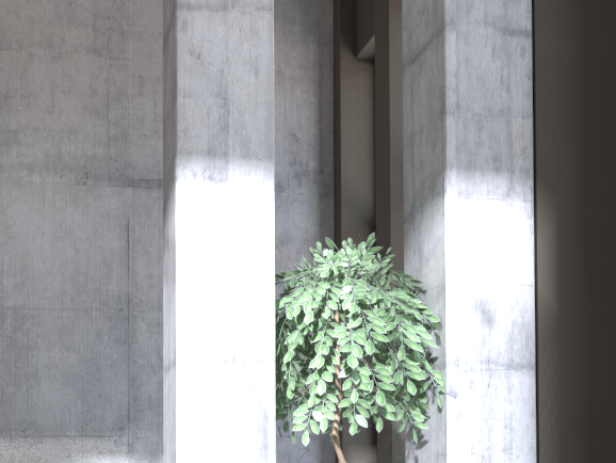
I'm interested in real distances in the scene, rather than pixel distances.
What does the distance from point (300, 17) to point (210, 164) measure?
4257mm

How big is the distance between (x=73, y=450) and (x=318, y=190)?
2.80 m

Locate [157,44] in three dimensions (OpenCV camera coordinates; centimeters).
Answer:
(-117, -141, 754)

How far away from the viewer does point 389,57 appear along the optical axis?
6611 mm

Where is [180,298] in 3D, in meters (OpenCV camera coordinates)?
(-0.51, 0.26, 3.73)

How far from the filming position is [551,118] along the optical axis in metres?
4.31

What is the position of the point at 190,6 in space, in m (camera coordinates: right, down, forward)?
(-0.48, -0.89, 4.00)

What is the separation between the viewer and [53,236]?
701 cm

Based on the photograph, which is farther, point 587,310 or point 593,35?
point 593,35

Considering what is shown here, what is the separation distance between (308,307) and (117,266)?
3.61 meters

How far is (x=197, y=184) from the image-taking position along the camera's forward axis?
385 cm

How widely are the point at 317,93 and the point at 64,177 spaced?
83.2 inches

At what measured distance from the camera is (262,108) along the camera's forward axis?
3985mm

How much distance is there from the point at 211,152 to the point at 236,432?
1136mm

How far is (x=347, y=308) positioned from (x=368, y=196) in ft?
12.5

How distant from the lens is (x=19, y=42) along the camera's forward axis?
7264mm

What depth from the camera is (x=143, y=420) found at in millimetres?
6882

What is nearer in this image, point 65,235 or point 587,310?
point 587,310

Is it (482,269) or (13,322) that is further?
(13,322)

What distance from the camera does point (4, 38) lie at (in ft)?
23.8

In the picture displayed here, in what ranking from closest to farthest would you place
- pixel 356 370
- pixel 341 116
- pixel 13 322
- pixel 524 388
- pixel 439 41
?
pixel 356 370 → pixel 524 388 → pixel 439 41 → pixel 13 322 → pixel 341 116

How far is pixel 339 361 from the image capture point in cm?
411

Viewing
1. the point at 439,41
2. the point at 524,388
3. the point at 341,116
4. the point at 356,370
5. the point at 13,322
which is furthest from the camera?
the point at 341,116
